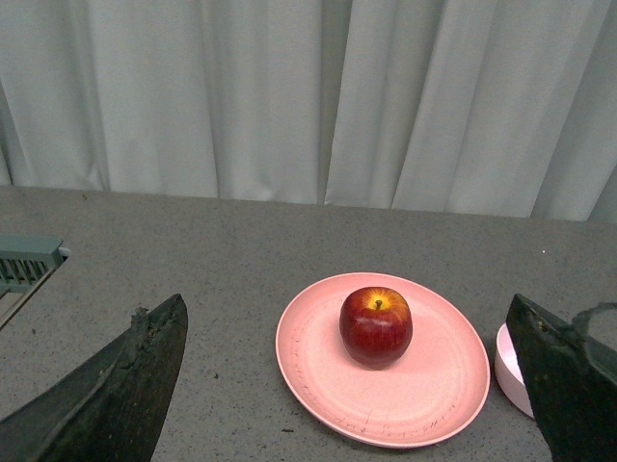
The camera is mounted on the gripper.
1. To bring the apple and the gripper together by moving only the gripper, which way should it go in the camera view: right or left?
Right
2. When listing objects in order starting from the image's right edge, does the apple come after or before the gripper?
Before
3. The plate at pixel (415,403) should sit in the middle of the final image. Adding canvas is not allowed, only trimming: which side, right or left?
Left
